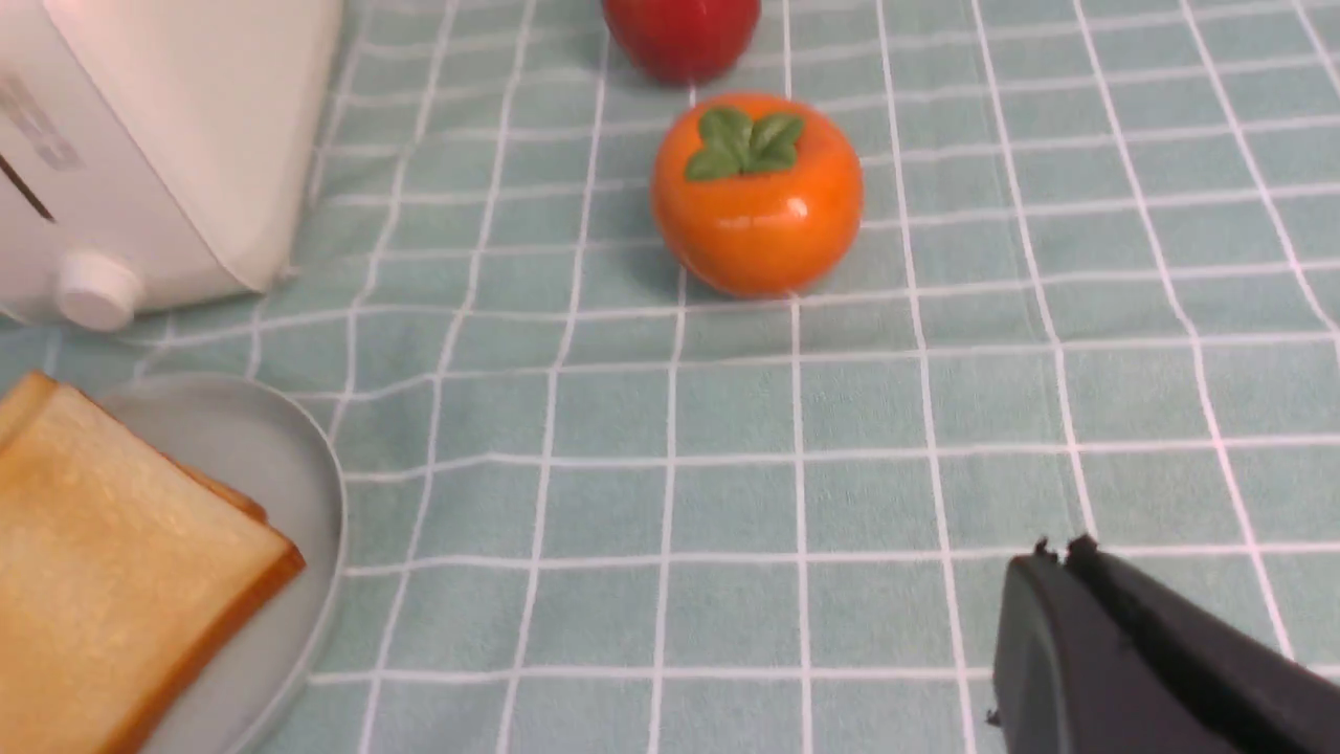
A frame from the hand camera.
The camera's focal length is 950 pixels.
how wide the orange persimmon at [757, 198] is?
roughly 8.3 centimeters
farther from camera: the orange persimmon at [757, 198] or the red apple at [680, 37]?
the red apple
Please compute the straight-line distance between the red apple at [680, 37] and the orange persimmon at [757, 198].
roughly 13.8 centimeters
